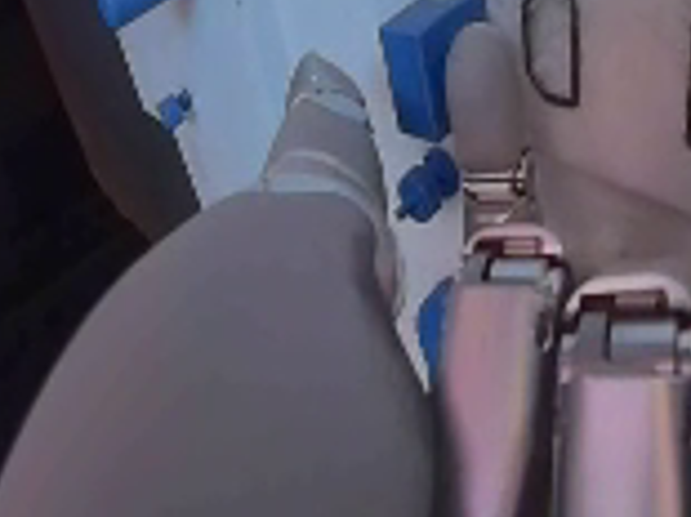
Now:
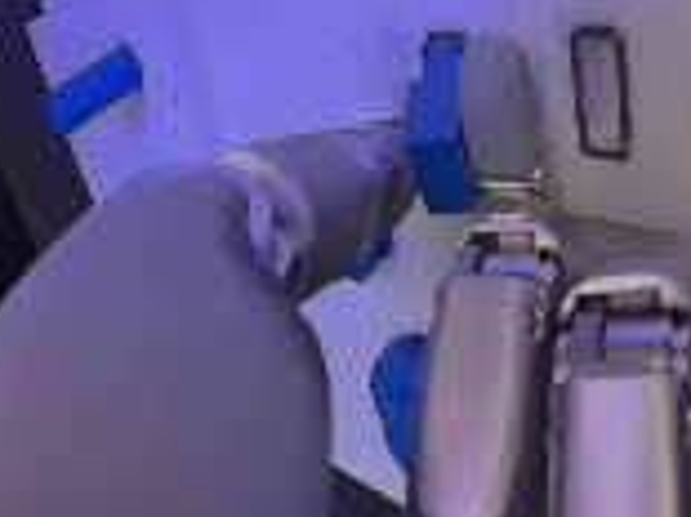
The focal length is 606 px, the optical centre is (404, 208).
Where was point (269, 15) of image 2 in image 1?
out of view
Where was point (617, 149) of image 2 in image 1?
out of view
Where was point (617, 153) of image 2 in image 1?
out of view
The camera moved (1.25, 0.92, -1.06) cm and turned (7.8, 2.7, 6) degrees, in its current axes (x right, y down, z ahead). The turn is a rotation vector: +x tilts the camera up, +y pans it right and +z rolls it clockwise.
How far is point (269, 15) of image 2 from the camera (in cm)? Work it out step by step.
In image 1: out of view, so can't triangulate
Estimated depth ≈ 18.3 cm
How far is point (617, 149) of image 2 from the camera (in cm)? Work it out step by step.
In image 1: out of view, so can't triangulate
Estimated depth ≈ 12.2 cm
